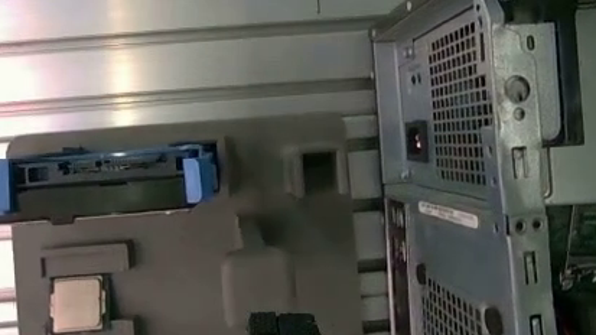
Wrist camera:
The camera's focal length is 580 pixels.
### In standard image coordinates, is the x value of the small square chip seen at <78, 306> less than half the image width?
Yes

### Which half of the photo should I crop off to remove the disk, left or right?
Left

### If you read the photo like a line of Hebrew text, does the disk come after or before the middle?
After

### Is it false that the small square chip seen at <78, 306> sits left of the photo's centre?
No

